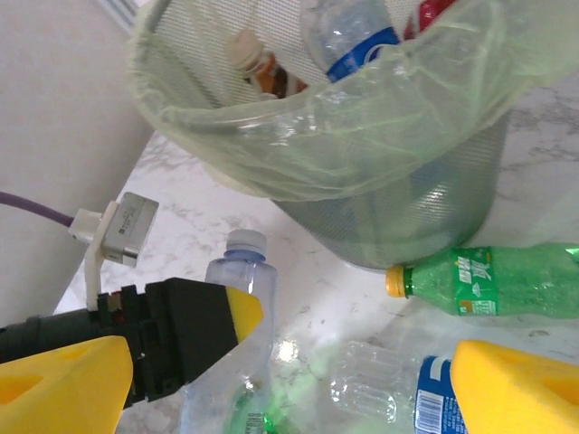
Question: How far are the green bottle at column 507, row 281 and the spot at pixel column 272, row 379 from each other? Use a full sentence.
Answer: The straight-line distance between the green bottle at column 507, row 281 and the spot at pixel column 272, row 379 is 25.6cm.

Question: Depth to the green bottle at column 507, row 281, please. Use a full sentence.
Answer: The depth of the green bottle at column 507, row 281 is 28.5cm.

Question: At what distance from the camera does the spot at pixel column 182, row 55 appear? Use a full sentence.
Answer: In this image, the depth of the spot at pixel column 182, row 55 is roughly 28.6cm.

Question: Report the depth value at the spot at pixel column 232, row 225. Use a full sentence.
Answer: Seen from the camera, the spot at pixel column 232, row 225 lies at a depth of 52.5cm.

